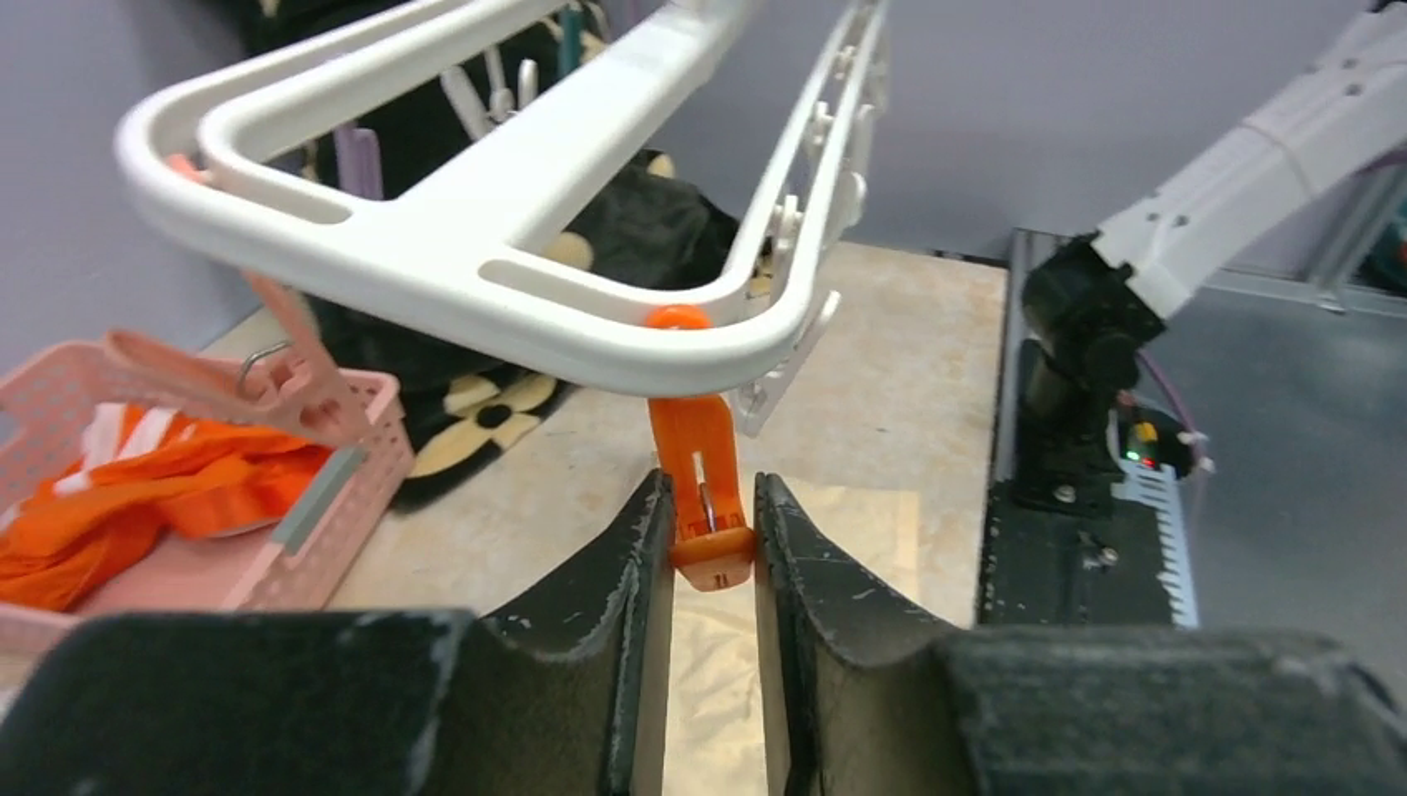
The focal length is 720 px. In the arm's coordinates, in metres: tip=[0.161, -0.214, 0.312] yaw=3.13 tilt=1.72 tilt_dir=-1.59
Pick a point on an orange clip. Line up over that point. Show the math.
Orange clip: at (691, 422)
Where the gripper would land: (715, 491)
Error right in the image ≈ -0.003 m
Error up in the image ≈ -0.008 m, after correcting for the viewing angle (in raw pixels, the point is above the landing spot)
Image right, in the arm's axes = (cos(yaw), sin(yaw)) = (cos(3.13), sin(3.13)) = (-1.000, 0.012)
Image up, in the arm's axes = (-sin(yaw), cos(yaw)) = (-0.012, -1.000)
Move = error right × image right + error up × image up = -0.003 × (-1.000, 0.012) + (-0.008) × (-0.012, -1.000) = (0.003, 0.008) m
Goal = tip + move = (0.161, -0.214) + (0.003, 0.008) = (0.164, -0.206) m
Distance to move = √(0.003² + 0.008²) = 0.009 m
Lined up already (within 0.02 m)? 0.009 < 0.02, so yes
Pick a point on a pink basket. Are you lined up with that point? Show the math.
Pink basket: at (266, 571)
Where the gripper would land: (715, 491)
Error right in the image ≈ -0.258 m
Error up in the image ≈ 0.129 m, after correcting for the viewing angle (in raw pixels, the point is below the landing spot)
Image right, in the arm's axes = (cos(yaw), sin(yaw)) = (cos(3.13), sin(3.13)) = (-1.000, 0.012)
Image up, in the arm's axes = (-sin(yaw), cos(yaw)) = (-0.012, -1.000)
Move = error right × image right + error up × image up = -0.258 × (-1.000, 0.012) + 0.129 × (-0.012, -1.000) = (0.256, -0.132) m
Goal = tip + move = (0.161, -0.214) + (0.256, -0.132) = (0.417, -0.346) m
Distance to move = √(0.256² + (-0.132)²) = 0.288 m
Lined up (within 0.02 m)? 0.288 ≥ 0.02, so no
